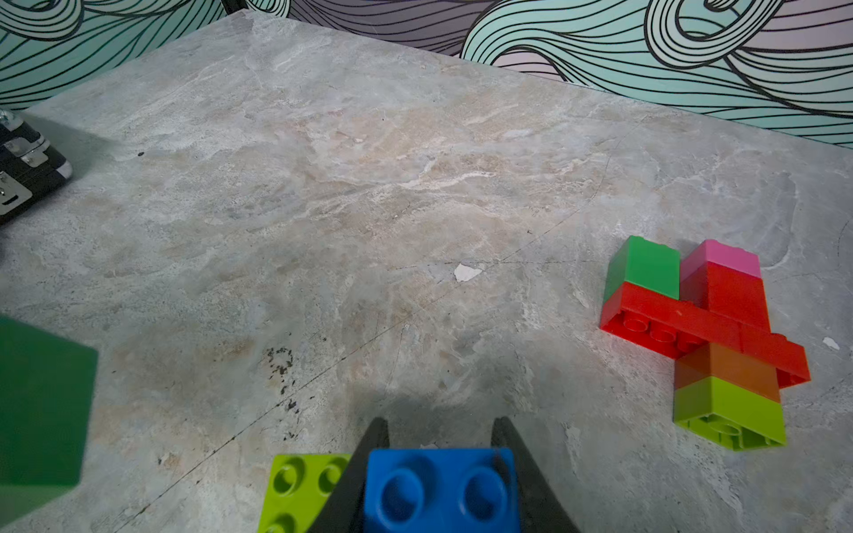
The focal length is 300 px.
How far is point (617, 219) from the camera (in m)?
0.269
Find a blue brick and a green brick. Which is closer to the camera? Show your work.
Blue brick: pixel (431, 491), depth ~ 6.5 cm
Green brick: pixel (730, 415), depth ~ 15.4 cm
Depths: 6.5 < 15.4
Closer: blue brick
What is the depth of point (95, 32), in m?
0.430
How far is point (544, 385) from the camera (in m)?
0.189
